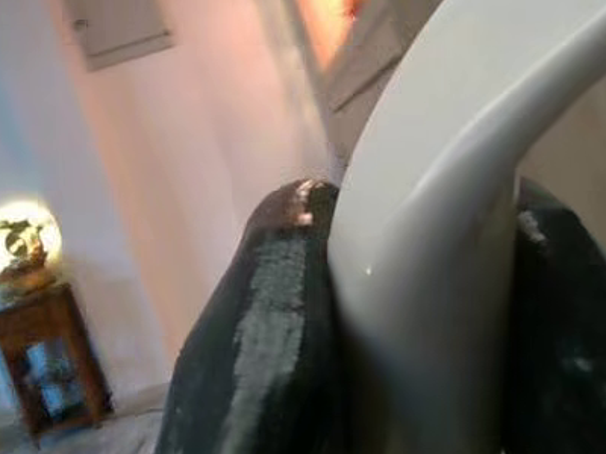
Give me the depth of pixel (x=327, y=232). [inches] 2.8 inches
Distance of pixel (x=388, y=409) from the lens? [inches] 2.6 inches
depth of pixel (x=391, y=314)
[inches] 2.4 inches
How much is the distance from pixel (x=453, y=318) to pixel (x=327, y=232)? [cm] 1.8 centimeters
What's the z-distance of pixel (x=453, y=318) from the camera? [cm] 6.0 centimeters
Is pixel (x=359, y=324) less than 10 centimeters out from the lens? Yes
